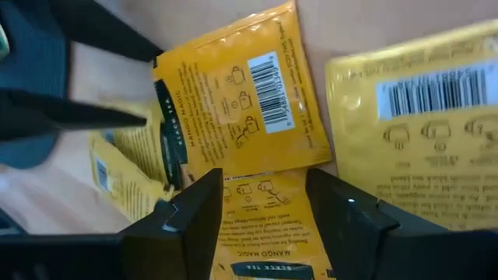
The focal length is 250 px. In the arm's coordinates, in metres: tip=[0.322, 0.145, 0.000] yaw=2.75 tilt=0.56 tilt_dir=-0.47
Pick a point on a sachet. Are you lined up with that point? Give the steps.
Sachet: pixel (263, 225)
Spot straight below the gripper: (275, 178)
Gap right in the picture ≈ -0.005 m
Gap up in the picture ≈ -0.026 m
Picture right, in the arm's axes = (cos(yaw), sin(yaw)) = (cos(2.75), sin(2.75)) = (-0.924, 0.382)
Picture up, in the arm's axes = (-sin(yaw), cos(yaw)) = (-0.382, -0.924)
Move = gap right · picture right + gap up · picture up = -0.005 · (-0.924, 0.382) + (-0.026) · (-0.382, -0.924) = (0.015, 0.022) m
New position = tip + move = (0.322, 0.145) + (0.015, 0.022) = (0.337, 0.167) m
Distance to move = √(0.015² + 0.022²) = 0.027 m
Lined up (within 0.02 m)? 0.027 ≥ 0.02, so no
